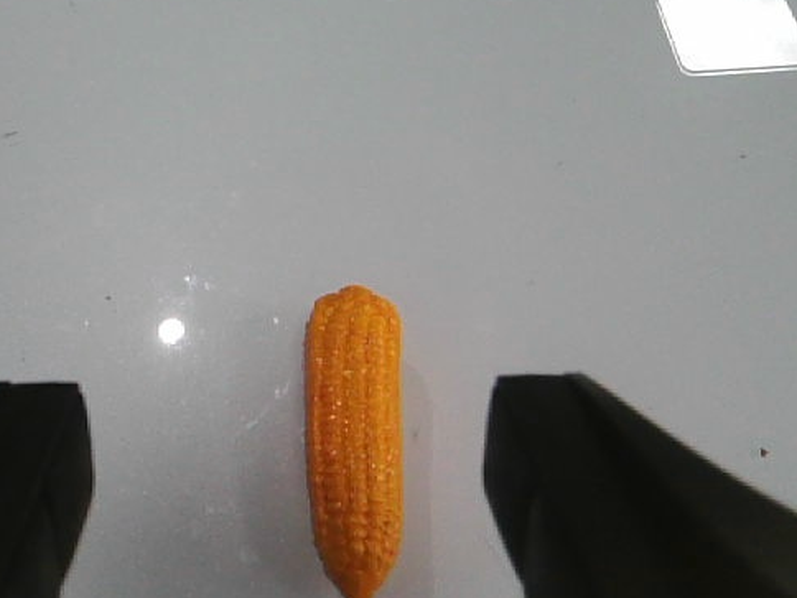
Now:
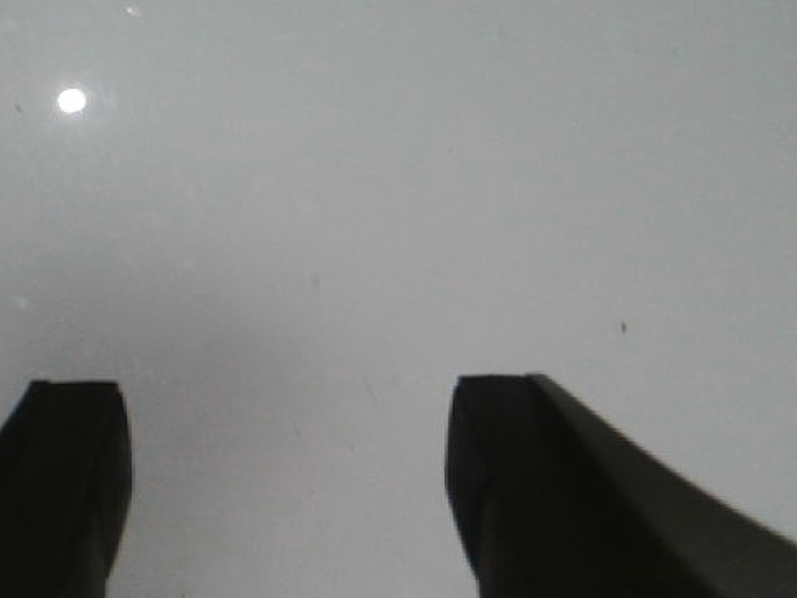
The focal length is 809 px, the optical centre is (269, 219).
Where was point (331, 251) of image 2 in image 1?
[427, 399]
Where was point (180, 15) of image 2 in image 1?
[252, 195]
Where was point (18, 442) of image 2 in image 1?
on the gripper
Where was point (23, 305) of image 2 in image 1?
[123, 488]
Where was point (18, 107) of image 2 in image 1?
[110, 298]
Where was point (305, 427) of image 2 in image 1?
[427, 594]
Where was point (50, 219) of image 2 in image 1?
[144, 399]
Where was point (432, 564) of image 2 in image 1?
out of view
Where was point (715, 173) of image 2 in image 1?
out of view
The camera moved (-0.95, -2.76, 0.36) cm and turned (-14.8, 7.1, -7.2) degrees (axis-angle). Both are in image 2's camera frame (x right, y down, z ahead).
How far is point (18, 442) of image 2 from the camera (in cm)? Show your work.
In image 1: it moves with the camera, so can't triangulate
Estimated depth: about 9.7 cm
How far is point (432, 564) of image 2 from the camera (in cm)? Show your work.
In image 1: out of view, so can't triangulate
Estimated depth: about 35.2 cm
